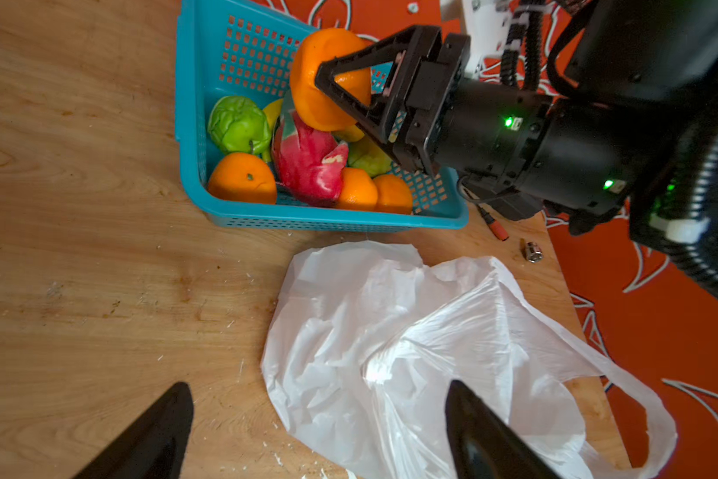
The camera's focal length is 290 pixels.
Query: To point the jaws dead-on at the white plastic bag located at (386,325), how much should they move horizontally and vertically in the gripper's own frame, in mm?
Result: right: 60 millimetres, down: 85 millimetres
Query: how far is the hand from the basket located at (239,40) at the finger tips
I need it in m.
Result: ~0.398 metres
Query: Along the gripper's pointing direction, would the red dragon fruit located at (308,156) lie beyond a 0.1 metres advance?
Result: yes
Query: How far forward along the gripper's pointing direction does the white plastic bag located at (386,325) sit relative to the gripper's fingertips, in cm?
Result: ~11.9 centimetres
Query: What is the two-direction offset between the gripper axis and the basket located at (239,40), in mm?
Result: left: 92 millimetres, up: 123 millimetres
